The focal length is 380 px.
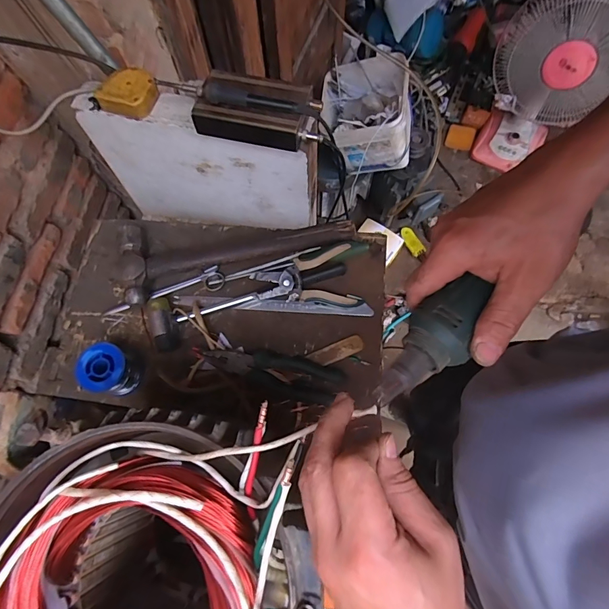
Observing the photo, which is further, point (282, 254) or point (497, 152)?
point (497, 152)

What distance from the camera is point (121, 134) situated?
0.590 m

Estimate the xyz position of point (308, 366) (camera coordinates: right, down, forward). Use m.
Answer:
(0.005, 0.085, 0.527)

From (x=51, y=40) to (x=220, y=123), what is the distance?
340 millimetres

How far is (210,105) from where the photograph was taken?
0.502 meters

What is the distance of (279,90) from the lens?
0.514 metres

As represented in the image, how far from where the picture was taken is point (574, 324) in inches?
54.20

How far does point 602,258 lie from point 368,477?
158.9 centimetres

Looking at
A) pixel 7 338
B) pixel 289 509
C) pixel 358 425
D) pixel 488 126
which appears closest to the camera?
pixel 289 509

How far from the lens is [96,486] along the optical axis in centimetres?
25.8

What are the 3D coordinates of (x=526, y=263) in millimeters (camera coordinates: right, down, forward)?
(135, -25, 234)

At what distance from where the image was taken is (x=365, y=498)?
0.196m

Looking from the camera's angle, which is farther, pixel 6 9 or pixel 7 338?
pixel 7 338

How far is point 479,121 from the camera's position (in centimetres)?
153.6

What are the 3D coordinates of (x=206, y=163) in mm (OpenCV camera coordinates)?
(-154, -224, 608)

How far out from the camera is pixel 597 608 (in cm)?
23.0

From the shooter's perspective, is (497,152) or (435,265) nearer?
(435,265)

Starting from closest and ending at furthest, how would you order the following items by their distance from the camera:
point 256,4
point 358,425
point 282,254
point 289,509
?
point 289,509 < point 358,425 < point 282,254 < point 256,4

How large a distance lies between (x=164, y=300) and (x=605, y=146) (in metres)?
0.523

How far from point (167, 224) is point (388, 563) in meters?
0.575

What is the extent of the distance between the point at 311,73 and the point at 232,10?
480 mm

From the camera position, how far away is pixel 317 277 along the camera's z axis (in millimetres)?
565

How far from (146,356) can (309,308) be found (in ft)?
0.810
